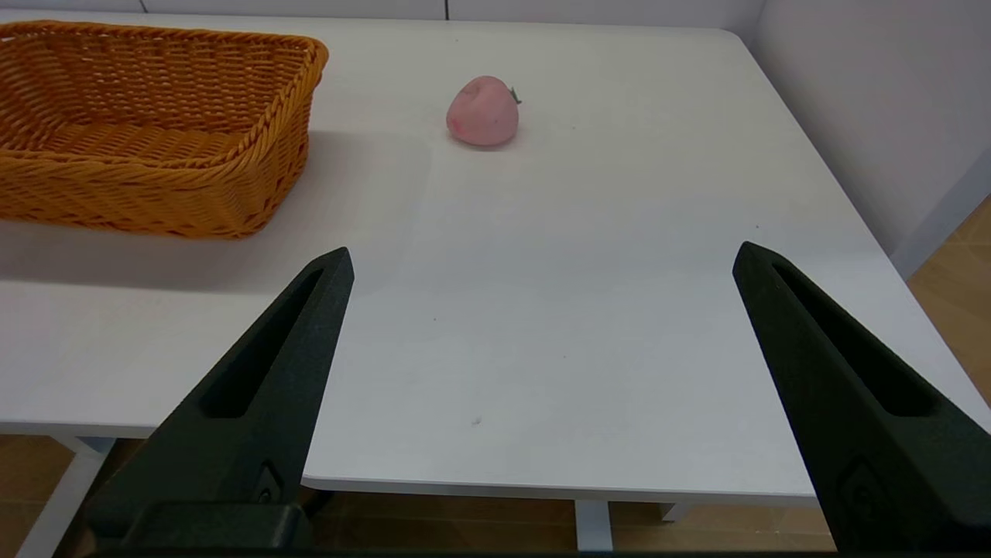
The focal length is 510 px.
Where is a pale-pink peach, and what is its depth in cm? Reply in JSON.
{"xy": [481, 111], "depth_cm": 39.7}
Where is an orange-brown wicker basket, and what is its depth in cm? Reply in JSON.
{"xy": [146, 124], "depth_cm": 43.0}
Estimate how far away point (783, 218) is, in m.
0.370
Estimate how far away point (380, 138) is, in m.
0.415
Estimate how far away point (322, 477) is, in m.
0.232
